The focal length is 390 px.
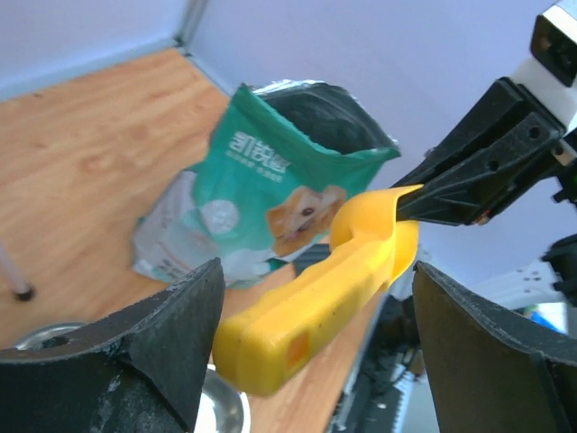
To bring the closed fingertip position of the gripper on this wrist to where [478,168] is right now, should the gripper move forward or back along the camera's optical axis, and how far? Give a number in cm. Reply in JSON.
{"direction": "forward", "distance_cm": 11.0}

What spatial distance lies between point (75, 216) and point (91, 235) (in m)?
0.039

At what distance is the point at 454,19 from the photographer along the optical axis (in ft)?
2.229

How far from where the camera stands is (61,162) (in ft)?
2.050

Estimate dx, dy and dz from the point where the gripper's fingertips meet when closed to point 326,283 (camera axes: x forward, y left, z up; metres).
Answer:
(-0.002, -0.003, -0.007)

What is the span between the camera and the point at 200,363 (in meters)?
0.121

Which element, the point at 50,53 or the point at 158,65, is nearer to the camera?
the point at 50,53

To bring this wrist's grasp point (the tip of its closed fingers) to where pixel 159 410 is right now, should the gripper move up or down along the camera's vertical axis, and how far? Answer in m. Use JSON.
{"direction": "down", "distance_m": 0.025}

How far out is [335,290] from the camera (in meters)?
0.145

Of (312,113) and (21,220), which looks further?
(21,220)

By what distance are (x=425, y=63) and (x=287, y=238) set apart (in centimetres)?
50.6

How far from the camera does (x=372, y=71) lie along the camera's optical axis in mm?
802

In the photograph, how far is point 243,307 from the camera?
649mm

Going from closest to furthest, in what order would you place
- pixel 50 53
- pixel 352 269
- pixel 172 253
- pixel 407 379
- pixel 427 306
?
pixel 427 306
pixel 352 269
pixel 172 253
pixel 50 53
pixel 407 379

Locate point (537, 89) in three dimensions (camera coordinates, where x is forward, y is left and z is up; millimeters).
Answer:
(254, -172, 88)

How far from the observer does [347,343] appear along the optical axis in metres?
0.715

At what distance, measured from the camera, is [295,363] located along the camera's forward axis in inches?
4.76

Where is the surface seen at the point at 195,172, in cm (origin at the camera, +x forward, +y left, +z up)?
(47.9, 11.1, 5.2)

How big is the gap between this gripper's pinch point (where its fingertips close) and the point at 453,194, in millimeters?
175

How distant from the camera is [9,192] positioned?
562 mm

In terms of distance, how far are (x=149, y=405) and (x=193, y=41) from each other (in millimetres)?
1013

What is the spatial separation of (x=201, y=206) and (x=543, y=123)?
32.0 cm

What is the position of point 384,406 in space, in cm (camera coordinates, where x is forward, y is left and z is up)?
(67.6, -17.1, -33.9)

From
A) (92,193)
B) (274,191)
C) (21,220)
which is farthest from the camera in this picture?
(92,193)

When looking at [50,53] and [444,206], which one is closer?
[444,206]

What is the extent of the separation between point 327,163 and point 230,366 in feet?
0.936

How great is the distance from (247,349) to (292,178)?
0.307 metres
